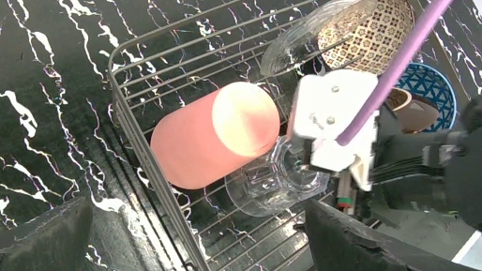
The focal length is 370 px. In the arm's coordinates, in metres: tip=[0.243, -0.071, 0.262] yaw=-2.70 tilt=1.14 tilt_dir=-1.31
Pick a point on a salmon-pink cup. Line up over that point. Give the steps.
Salmon-pink cup: at (227, 128)
Spot straight below the gripper: (115, 232)
Gap right in the image ≈ 0.057 m
Gap up in the image ≈ 0.072 m
Image right, in the arm's axes = (cos(yaw), sin(yaw)) = (cos(-2.70), sin(-2.70)) = (-0.904, -0.427)
Image up, in the arm's axes = (-sin(yaw), cos(yaw)) = (0.427, -0.904)
Move = gap right × image right + gap up × image up = 0.057 × (-0.904, -0.427) + 0.072 × (0.427, -0.904) = (-0.021, -0.089) m
New position = tip + move = (0.243, -0.071) + (-0.021, -0.089) = (0.222, -0.160) m
Length of the move = √((-0.021)² + (-0.089)²) = 0.091 m
Lined up already (within 0.02 m)? 0.091 ≥ 0.02, so no
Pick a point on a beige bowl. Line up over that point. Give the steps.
Beige bowl: at (377, 39)
Spot straight below the gripper: (115, 232)
Gap right in the image ≈ 0.296 m
Gap up in the image ≈ 0.243 m
Image right, in the arm's axes = (cos(yaw), sin(yaw)) = (cos(-2.70), sin(-2.70)) = (-0.904, -0.427)
Image up, in the arm's axes = (-sin(yaw), cos(yaw)) = (0.427, -0.904)
Move = gap right × image right + gap up × image up = 0.296 × (-0.904, -0.427) + 0.243 × (0.427, -0.904) = (-0.164, -0.346) m
New position = tip + move = (0.243, -0.071) + (-0.164, -0.346) = (0.079, -0.417) m
Length of the move = √((-0.164)² + (-0.346)²) = 0.383 m
Lined up already (within 0.02 m)? 0.383 ≥ 0.02, so no
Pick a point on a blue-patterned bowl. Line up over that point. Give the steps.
Blue-patterned bowl: at (421, 80)
Spot straight below the gripper: (115, 232)
Gap right in the image ≈ 0.331 m
Gap up in the image ≈ 0.182 m
Image right, in the arm's axes = (cos(yaw), sin(yaw)) = (cos(-2.70), sin(-2.70)) = (-0.904, -0.427)
Image up, in the arm's axes = (-sin(yaw), cos(yaw)) = (0.427, -0.904)
Move = gap right × image right + gap up × image up = 0.331 × (-0.904, -0.427) + 0.182 × (0.427, -0.904) = (-0.222, -0.306) m
New position = tip + move = (0.243, -0.071) + (-0.222, -0.306) = (0.021, -0.377) m
Length of the move = √((-0.222)² + (-0.306)²) = 0.378 m
Lined up already (within 0.02 m)? 0.378 ≥ 0.02, so no
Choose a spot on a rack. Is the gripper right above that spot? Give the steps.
Rack: at (220, 31)
Spot straight below the gripper: (115, 232)
Gap right in the image ≈ 0.114 m
Gap up in the image ≈ 0.255 m
Image right, in the arm's axes = (cos(yaw), sin(yaw)) = (cos(-2.70), sin(-2.70)) = (-0.904, -0.427)
Image up, in the arm's axes = (-sin(yaw), cos(yaw)) = (0.427, -0.904)
Move = gap right × image right + gap up × image up = 0.114 × (-0.904, -0.427) + 0.255 × (0.427, -0.904) = (0.006, -0.279) m
New position = tip + move = (0.243, -0.071) + (0.006, -0.279) = (0.249, -0.350) m
Length of the move = √(0.006² + (-0.279)²) = 0.279 m
Lined up (within 0.02 m)? 0.279 ≥ 0.02, so no
